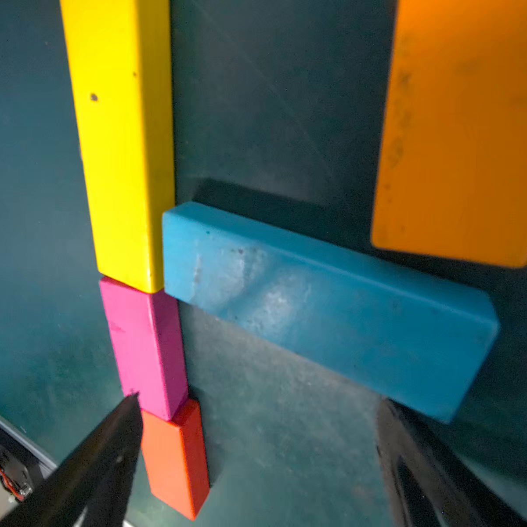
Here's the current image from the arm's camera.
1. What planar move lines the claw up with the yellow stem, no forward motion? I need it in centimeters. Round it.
Left by 4 cm / up by 8 cm.
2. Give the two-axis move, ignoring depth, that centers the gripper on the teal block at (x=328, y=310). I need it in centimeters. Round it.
Right by 2 cm / up by 4 cm.
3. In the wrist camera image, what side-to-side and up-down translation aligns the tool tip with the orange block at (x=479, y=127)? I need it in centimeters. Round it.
Right by 4 cm / up by 8 cm.
